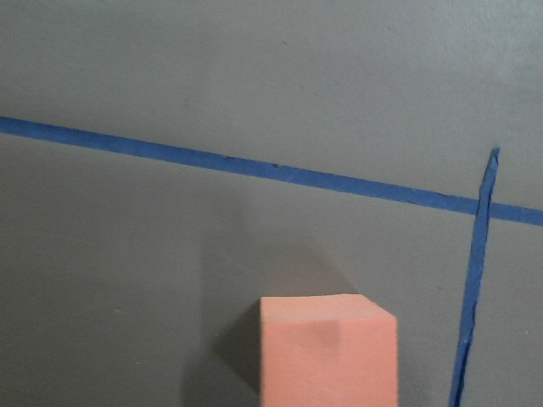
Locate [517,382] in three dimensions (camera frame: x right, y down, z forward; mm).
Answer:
(155, 111, 246)

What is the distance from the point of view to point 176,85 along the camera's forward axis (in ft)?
0.792

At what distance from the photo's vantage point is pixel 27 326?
229mm

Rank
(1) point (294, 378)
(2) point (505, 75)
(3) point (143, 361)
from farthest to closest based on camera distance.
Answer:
(2) point (505, 75) → (3) point (143, 361) → (1) point (294, 378)

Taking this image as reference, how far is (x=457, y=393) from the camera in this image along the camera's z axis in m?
0.244

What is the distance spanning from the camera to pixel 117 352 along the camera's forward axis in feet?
0.758

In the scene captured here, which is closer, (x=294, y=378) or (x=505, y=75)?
(x=294, y=378)

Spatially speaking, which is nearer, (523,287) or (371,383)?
(371,383)

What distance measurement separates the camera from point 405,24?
25.3cm

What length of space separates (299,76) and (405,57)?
70mm

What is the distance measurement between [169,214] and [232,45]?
0.111 m

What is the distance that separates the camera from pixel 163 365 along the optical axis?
232 mm

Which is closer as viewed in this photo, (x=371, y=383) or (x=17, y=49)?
(x=371, y=383)

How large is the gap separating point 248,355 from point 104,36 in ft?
0.696

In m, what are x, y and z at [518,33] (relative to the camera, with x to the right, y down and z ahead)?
(0.163, -0.114, 0.259)

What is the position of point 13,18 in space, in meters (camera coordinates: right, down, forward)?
(-0.156, -0.114, 0.237)

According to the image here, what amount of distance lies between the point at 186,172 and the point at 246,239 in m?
0.055

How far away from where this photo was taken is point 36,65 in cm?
23.6

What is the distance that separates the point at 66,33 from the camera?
0.238m

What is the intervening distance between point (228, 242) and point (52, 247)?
103 millimetres

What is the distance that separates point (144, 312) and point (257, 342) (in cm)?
6.9

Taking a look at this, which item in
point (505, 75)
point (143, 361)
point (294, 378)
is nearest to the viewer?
point (294, 378)

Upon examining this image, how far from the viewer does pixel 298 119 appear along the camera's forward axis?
0.805 feet
